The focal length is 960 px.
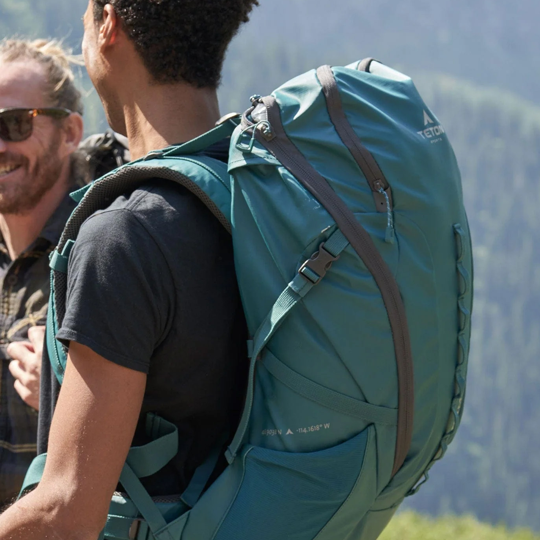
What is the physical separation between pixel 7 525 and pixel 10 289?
134 centimetres

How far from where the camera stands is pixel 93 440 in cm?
155

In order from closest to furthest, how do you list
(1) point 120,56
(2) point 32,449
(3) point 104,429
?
(3) point 104,429 → (1) point 120,56 → (2) point 32,449

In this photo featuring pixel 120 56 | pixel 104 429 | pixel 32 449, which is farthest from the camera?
pixel 32 449

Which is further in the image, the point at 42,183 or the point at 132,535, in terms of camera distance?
the point at 42,183

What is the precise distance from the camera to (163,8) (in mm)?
1761

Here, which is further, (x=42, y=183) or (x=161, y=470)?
(x=42, y=183)

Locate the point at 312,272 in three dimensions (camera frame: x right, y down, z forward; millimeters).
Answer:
(69, 5, 1549)

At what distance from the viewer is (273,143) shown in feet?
5.26

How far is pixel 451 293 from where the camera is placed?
1.70 metres

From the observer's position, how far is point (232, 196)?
1.61 meters

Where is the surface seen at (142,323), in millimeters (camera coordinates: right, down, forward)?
(-209, 87, 1558)

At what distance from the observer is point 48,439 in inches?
69.1

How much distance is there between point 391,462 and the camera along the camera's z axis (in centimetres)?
165

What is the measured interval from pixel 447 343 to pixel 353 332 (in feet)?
0.71

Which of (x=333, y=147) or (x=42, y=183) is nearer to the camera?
(x=333, y=147)

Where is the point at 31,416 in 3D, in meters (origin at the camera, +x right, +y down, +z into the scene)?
(-0.67, 0.41, 2.65)

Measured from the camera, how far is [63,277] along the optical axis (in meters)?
1.69

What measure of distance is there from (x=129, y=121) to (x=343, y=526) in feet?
2.87

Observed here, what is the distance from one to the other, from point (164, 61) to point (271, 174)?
37cm

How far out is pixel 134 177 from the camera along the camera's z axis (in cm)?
165

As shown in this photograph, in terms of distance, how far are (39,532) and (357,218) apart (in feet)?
2.44

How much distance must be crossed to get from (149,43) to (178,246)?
0.43m
